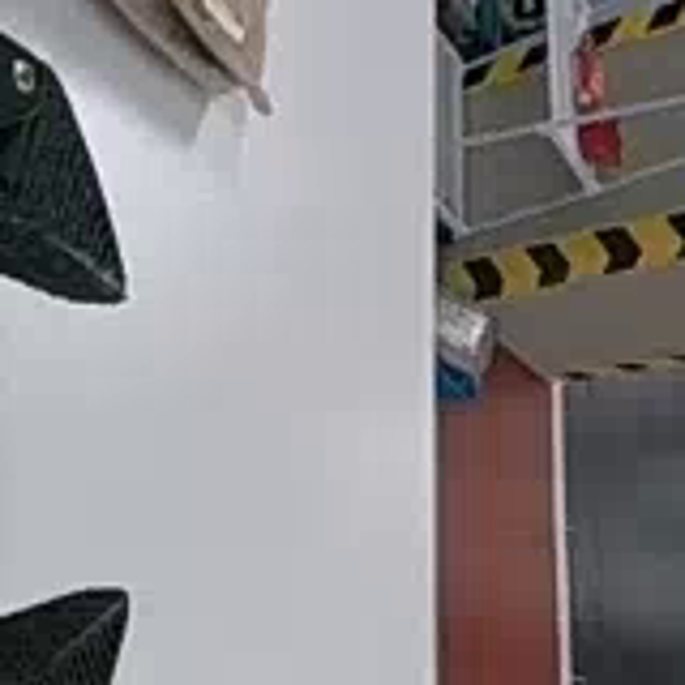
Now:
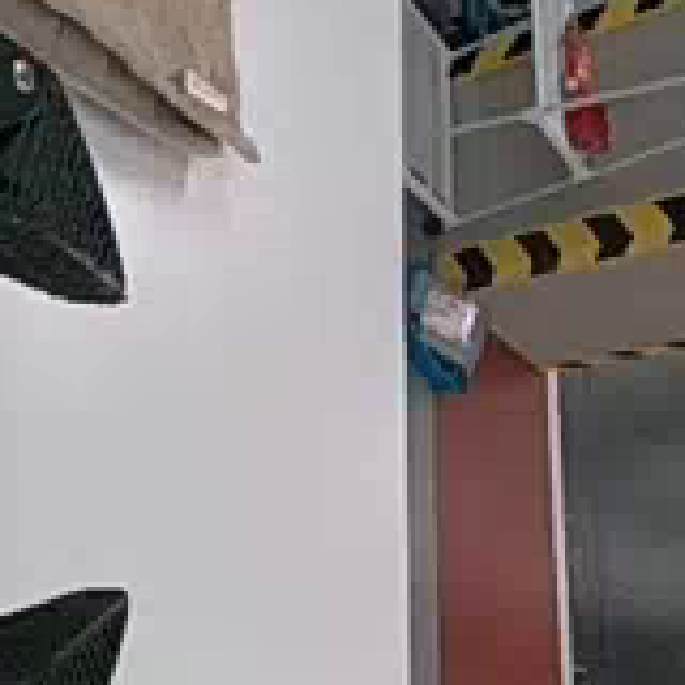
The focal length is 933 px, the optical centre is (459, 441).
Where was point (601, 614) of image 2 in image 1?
[601, 624]
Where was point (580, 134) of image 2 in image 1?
[592, 148]
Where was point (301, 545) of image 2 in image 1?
[336, 548]
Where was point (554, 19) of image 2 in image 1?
[569, 32]
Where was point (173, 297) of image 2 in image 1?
[224, 308]
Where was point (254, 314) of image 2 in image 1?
[296, 325]
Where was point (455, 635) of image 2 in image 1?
[457, 642]
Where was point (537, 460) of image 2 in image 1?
[540, 469]
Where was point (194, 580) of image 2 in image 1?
[239, 579]
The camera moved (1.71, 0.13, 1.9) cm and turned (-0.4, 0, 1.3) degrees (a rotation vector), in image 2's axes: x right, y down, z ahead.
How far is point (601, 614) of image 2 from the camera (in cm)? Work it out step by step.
Same point in image 1: (601, 624)
Lens distortion: small
With the camera's turn undone = (601, 624) rotated by (0.4, 0, -1.3) degrees = (605, 614)
Parallax in x = 605 - 601 = 4 px, too small to triangulate
Depth ~ 350.0 cm
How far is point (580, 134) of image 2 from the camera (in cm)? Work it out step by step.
Same point in image 1: (592, 148)
Lens distortion: small
With the camera's turn undone = (592, 148) rotated by (0.4, 0, -1.3) degrees = (586, 138)
Parallax in x = 586 - 580 = 6 px, too small to triangulate
Depth ~ 220.0 cm
